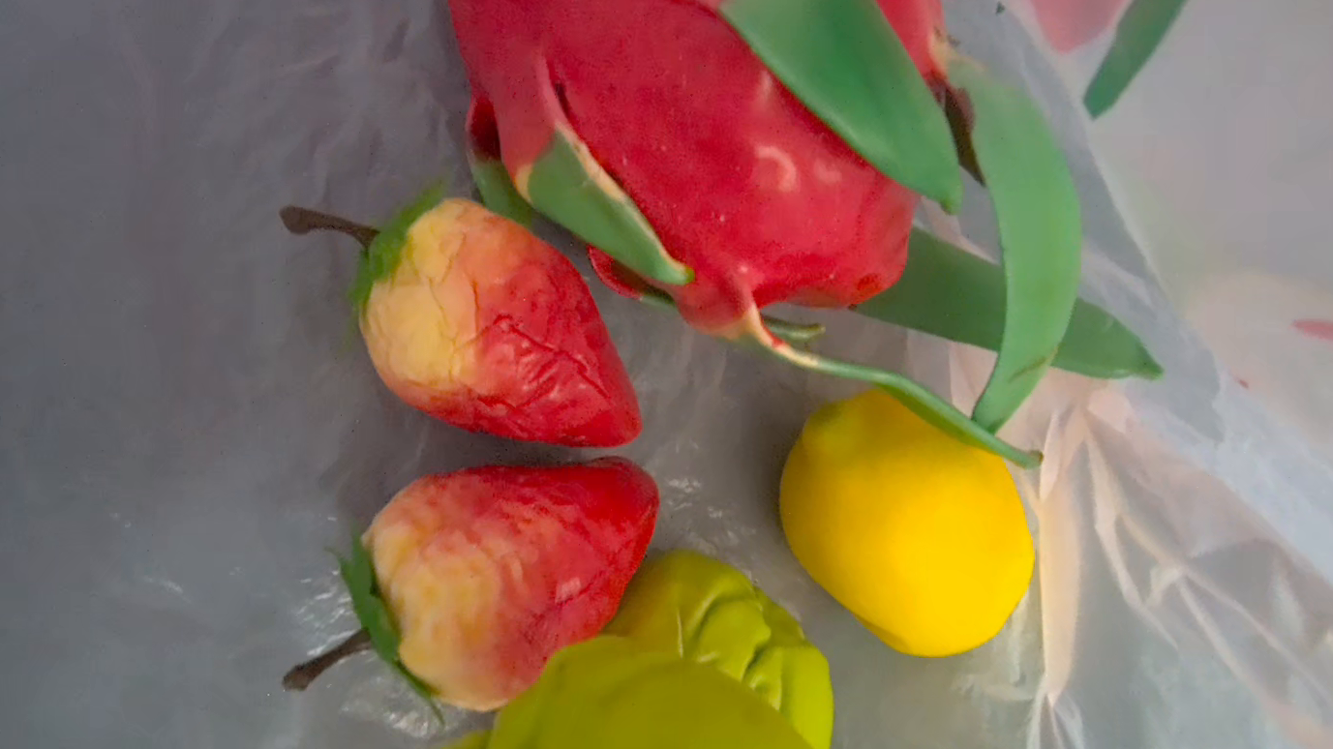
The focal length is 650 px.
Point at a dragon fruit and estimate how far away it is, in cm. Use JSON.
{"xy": [673, 103], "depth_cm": 11.6}
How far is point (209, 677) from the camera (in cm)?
15.4
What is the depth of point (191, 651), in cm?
15.3
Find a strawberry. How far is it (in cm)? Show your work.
Pixel: (492, 323)
Endpoints: (379, 373), (565, 258)
Size in pixels = √((565 − 379)² + (373 − 258)²) = 219 px
Actual size ≈ 4.6 cm
Distance from the camera = focal length × actual size / size in pixels = 650 × 4.6 / 219 = 13.7 cm
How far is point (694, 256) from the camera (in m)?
0.134
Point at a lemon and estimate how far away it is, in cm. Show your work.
Pixel: (910, 524)
Endpoints: (787, 462), (1023, 596)
Size in pixels = √((1023 − 787)² + (596 − 462)²) = 271 px
Actual size ≈ 7.3 cm
Distance from the camera = focal length × actual size / size in pixels = 650 × 7.3 / 271 = 17.5 cm
